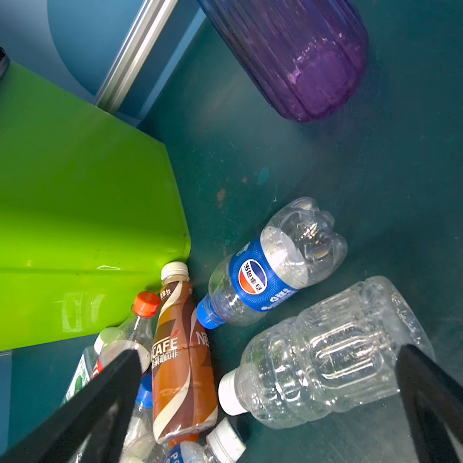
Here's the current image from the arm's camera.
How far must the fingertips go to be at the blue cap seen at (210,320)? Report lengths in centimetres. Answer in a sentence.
The gap from the gripper tips to the blue cap seen at (210,320) is around 17.0 centimetres.
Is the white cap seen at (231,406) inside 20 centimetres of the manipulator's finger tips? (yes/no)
yes
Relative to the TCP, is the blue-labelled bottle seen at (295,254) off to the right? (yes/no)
yes
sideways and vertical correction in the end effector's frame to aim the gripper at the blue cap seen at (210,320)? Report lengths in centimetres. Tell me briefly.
Move 4.6 centimetres left and 11.2 centimetres down.
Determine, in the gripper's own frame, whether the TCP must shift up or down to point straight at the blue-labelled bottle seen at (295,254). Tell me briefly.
The gripper should go down.
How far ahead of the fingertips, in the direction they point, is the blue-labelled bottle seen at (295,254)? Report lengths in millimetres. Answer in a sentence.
Ignoring sideways offset, the blue-labelled bottle seen at (295,254) is ahead of the fingertips along the gripper's pointing direction by 94 millimetres.
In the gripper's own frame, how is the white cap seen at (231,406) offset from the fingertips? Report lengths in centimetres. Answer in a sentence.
The gripper should go 2.2 centimetres left, 13.5 centimetres down and 5.9 centimetres forward.
